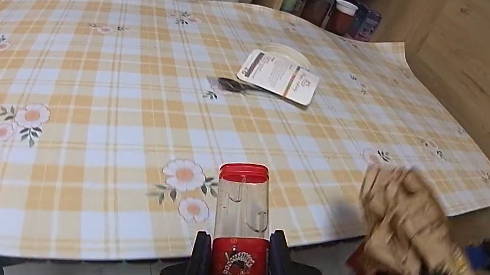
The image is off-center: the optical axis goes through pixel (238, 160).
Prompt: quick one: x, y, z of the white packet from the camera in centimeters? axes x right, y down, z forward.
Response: 5.7, -11.6, 43.8

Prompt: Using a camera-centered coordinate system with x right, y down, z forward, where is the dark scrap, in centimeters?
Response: -0.4, -9.5, 41.7

